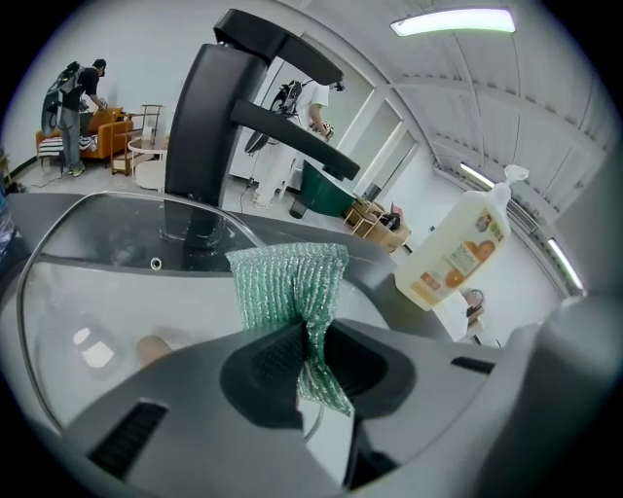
Q: How much larger is the depth of the point at (425,209) than that of the point at (368,170)? Reply in plain English.
A: My estimate is 69.0 cm.
Q: checking depth order, the point at (430,281) or the cloth located at (286,282) nearer the camera? Reply in plain English.
A: Pretty sure it's the cloth located at (286,282).
Q: How far from the camera would you say the point at (349,148) is? Reply in plain English.
A: 252.9 cm, roughly.
Q: Say the depth of the point at (347,242). Reply in plain English.
A: About 28.4 cm from the camera.
